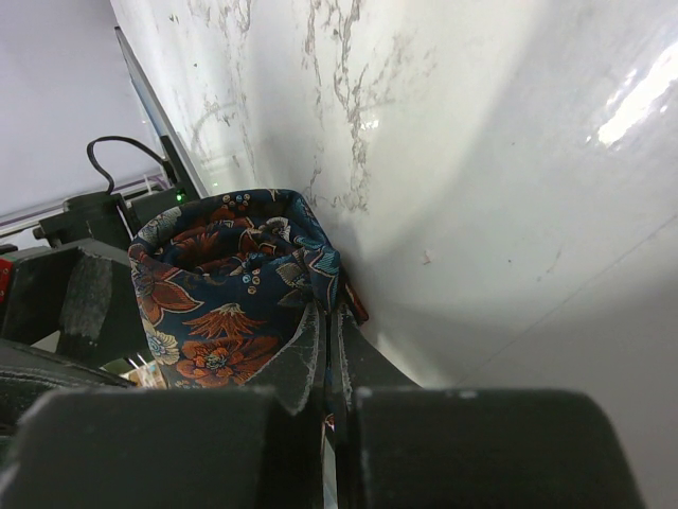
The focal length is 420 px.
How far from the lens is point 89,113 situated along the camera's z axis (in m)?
0.663

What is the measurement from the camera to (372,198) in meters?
0.114

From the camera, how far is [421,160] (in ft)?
0.289

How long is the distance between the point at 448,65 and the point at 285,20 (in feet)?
0.222

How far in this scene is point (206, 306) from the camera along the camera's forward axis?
136 mm

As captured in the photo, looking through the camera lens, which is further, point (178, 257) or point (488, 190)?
point (178, 257)

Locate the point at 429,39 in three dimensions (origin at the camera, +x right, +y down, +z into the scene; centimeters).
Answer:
(1.6, -3.8, 7.3)

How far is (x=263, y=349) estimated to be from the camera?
14.3cm

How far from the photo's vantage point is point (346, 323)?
0.120 metres

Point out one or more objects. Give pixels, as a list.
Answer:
- tie (213, 298)

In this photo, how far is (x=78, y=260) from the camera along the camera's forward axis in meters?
0.211

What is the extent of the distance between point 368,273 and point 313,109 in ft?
0.176

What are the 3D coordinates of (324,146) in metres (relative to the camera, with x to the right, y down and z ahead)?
(-0.004, -0.033, 0.127)

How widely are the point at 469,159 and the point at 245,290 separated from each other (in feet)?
0.285

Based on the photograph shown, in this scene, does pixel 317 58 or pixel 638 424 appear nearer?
pixel 638 424

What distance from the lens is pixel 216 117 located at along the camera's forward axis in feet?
0.795

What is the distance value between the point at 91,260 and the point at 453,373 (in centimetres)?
18.7

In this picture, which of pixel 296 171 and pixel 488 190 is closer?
pixel 488 190
